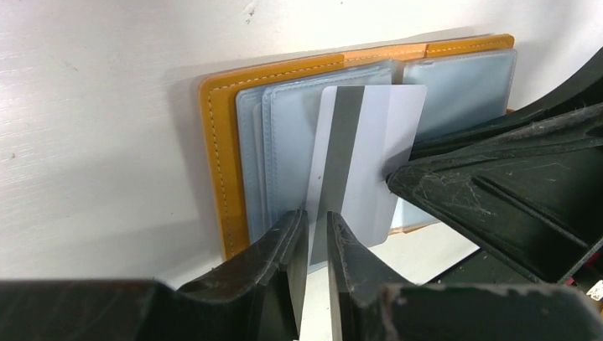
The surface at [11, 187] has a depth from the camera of 11 centimetres.
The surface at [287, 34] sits 13 centimetres from the camera.
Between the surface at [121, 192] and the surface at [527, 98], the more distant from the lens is the surface at [527, 98].
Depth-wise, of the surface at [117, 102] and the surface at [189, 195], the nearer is the surface at [117, 102].
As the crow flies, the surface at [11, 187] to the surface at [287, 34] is 10 centimetres.
